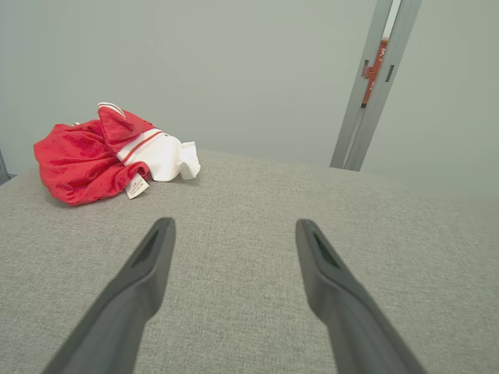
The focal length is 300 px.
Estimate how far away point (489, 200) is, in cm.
41.8
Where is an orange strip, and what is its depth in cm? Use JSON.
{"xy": [155, 134], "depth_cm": 42.7}
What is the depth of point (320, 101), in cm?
70.3
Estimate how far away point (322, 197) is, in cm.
36.9
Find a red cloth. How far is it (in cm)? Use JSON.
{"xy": [84, 174], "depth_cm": 32.1}
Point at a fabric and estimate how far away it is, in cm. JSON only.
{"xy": [486, 272], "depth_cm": 27.5}
